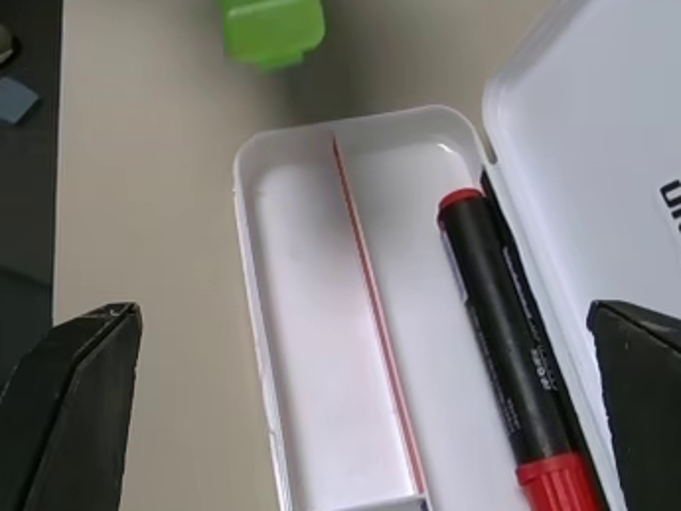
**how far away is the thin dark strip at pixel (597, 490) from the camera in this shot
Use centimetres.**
20.5 centimeters

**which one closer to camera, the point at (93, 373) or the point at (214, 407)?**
the point at (93, 373)

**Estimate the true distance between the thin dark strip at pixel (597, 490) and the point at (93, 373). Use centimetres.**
15.1 centimeters

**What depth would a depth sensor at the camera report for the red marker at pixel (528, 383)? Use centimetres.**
21.7 centimeters

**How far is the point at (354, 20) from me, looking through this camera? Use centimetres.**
31.9 centimeters

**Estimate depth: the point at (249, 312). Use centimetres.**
25.3 centimeters

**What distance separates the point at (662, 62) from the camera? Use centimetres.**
21.3 centimeters

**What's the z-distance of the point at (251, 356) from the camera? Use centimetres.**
24.5 centimeters

